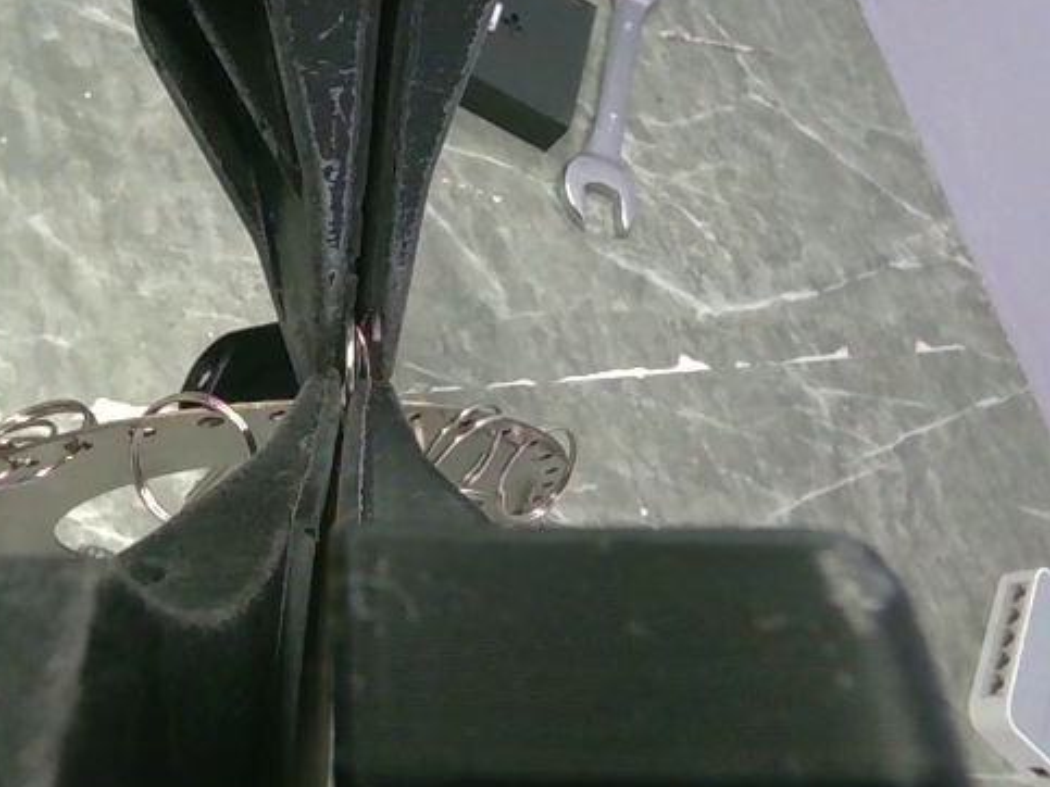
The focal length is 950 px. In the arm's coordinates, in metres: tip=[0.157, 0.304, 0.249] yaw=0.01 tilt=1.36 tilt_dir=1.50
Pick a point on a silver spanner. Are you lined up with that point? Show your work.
Silver spanner: pixel (594, 170)
Spot straight below the gripper: (124, 610)
Gap right in the image ≈ 0.223 m
Gap up in the image ≈ 0.247 m
Image right, in the arm's axes = (cos(yaw), sin(yaw)) = (cos(0.01), sin(0.01)) = (1.000, 0.010)
Image up, in the arm's axes = (-sin(yaw), cos(yaw)) = (-0.010, 1.000)
Move = gap right · image right + gap up · image up = 0.223 · (1.000, 0.010) + 0.247 · (-0.010, 1.000) = (0.221, 0.249) m
Target = tip + move = (0.157, 0.304) + (0.221, 0.249) = (0.378, 0.553) m
Distance to move = √(0.221² + 0.249²) = 0.333 m
Lined up (within 0.02 m)? 0.333 ≥ 0.02, so no
